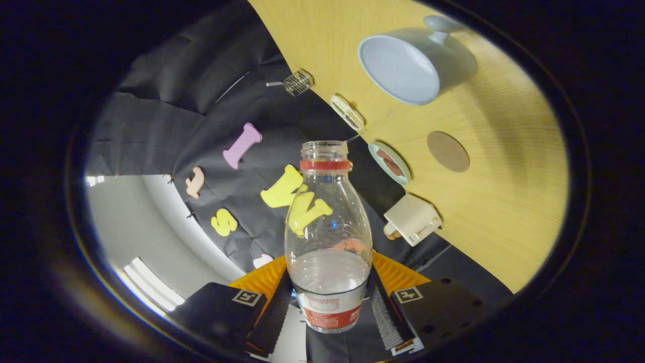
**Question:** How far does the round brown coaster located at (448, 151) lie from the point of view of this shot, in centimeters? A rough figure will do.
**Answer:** ~26 centimeters

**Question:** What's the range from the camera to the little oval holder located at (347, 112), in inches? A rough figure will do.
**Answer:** ~20 inches

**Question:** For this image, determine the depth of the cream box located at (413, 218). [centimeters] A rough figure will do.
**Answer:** ~51 centimeters

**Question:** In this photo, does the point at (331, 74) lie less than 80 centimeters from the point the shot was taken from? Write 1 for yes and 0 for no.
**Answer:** 1

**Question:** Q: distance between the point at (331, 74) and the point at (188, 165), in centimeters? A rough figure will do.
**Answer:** ~119 centimeters

